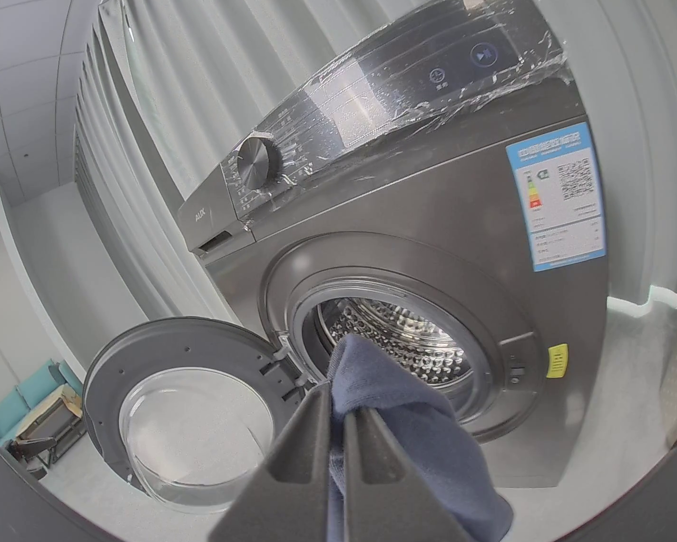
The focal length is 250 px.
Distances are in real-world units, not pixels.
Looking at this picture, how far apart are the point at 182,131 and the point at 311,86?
1.239 m

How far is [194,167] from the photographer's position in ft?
3.608

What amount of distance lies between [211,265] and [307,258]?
0.243 meters

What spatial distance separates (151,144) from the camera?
112.3 cm

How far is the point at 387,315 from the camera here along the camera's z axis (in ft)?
2.315

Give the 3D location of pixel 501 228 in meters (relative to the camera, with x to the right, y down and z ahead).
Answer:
(0.138, -0.034, 0.185)

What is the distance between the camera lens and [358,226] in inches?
9.91

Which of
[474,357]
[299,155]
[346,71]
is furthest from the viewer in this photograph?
[474,357]

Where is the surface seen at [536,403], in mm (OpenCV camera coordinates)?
(262, 178, 253)

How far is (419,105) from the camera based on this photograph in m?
0.158

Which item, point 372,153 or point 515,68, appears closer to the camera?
point 515,68

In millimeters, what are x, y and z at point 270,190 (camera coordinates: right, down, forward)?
(-78, -92, 270)

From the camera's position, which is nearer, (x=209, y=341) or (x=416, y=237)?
(x=416, y=237)

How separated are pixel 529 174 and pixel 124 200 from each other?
2.232 m

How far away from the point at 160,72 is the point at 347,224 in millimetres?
1484

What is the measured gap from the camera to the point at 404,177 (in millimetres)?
201

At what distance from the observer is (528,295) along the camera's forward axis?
0.659 ft

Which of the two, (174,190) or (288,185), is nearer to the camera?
(288,185)

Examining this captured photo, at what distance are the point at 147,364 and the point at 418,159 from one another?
19.47 inches

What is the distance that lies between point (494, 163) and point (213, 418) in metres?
0.565

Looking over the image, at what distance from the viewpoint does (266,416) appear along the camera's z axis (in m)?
0.449

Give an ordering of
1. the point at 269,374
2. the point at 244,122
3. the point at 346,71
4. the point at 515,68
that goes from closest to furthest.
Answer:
the point at 515,68 → the point at 346,71 → the point at 269,374 → the point at 244,122

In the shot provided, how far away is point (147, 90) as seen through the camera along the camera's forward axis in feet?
3.096
